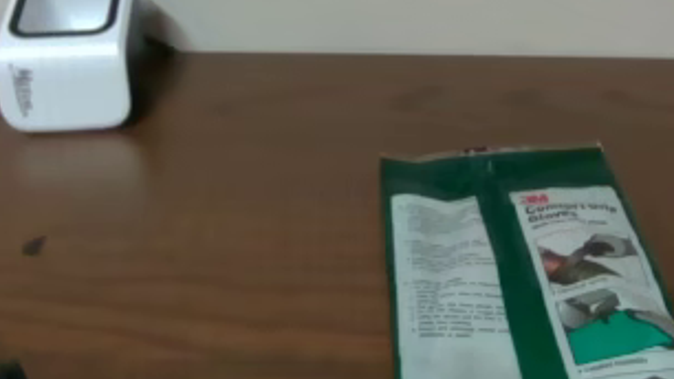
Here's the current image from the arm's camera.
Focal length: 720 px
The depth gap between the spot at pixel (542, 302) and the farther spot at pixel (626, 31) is 256 mm.
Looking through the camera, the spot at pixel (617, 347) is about 303 mm away.
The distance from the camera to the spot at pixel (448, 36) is 602 mm.
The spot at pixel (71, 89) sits 492 mm from the camera.
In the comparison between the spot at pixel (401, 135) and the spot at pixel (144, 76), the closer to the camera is the spot at pixel (401, 135).
